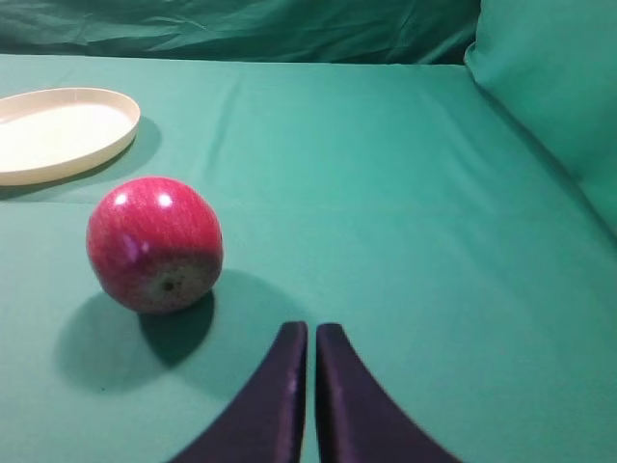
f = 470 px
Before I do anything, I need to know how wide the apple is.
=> roughly 7.4 centimeters
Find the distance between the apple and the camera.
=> It's 26.0 centimeters away.
